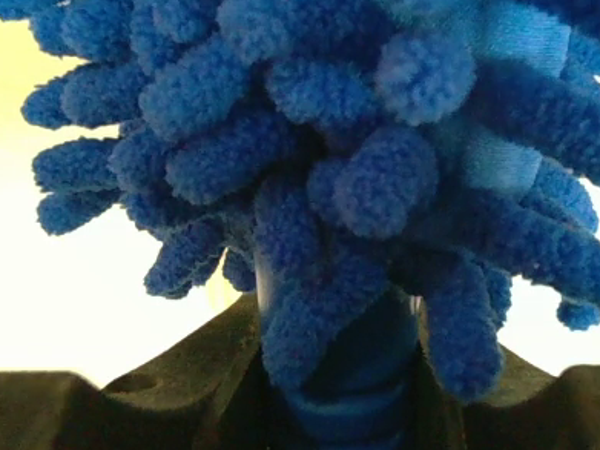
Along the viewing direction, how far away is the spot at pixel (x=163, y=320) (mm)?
320
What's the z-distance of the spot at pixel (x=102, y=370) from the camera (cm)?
31.9
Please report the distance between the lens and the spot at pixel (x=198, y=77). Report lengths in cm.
6.8
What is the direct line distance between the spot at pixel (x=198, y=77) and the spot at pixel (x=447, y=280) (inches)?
1.5
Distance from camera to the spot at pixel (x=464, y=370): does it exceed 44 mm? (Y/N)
Y
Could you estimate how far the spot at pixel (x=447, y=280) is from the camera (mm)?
72
